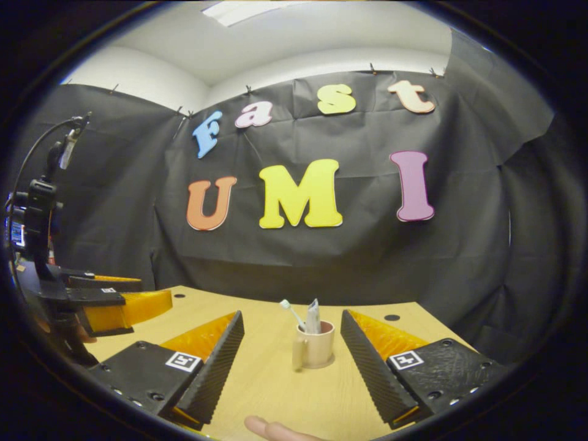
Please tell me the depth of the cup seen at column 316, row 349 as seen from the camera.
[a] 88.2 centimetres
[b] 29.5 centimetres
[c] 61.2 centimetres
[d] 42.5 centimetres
[b]
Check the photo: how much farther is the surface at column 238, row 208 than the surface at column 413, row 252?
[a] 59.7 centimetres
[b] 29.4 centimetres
[b]
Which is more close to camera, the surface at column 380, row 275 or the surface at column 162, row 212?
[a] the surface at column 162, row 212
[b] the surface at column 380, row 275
[b]
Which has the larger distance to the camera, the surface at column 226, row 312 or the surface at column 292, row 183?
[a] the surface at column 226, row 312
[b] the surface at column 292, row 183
[b]
